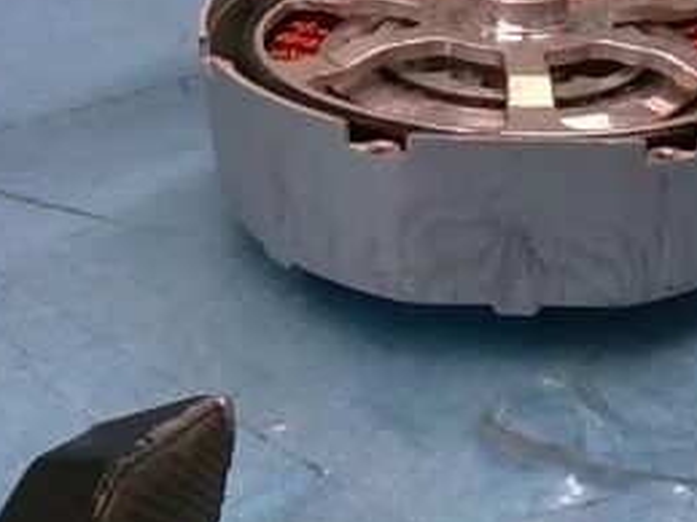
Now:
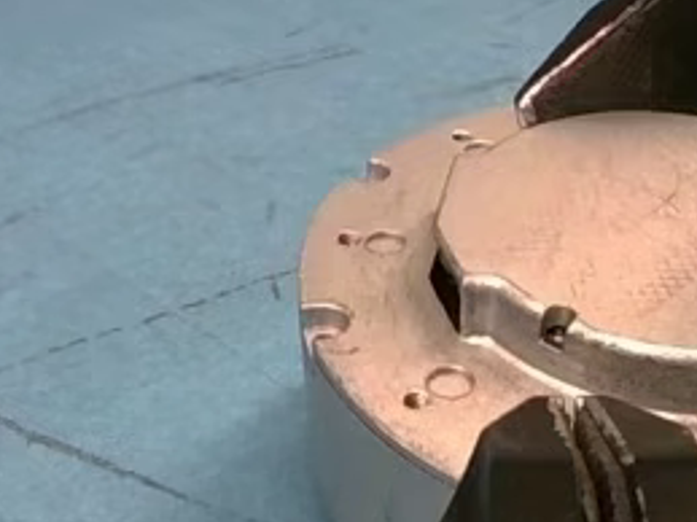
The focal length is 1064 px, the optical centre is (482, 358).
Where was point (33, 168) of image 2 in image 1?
out of view
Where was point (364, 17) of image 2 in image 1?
out of view
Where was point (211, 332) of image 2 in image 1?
[128, 116]
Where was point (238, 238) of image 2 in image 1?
[153, 56]
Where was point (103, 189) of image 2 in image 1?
[32, 27]
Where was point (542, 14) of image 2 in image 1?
out of view
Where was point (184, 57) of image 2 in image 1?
out of view
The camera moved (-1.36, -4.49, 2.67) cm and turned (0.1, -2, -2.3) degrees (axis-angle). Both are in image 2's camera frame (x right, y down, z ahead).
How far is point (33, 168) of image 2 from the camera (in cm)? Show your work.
Same point in image 1: out of view, so can't triangulate
Depth by eye ≈ 22.3 cm
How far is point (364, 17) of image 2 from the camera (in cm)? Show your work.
Same point in image 1: out of view, so can't triangulate
Depth by eye ≈ 30.4 cm
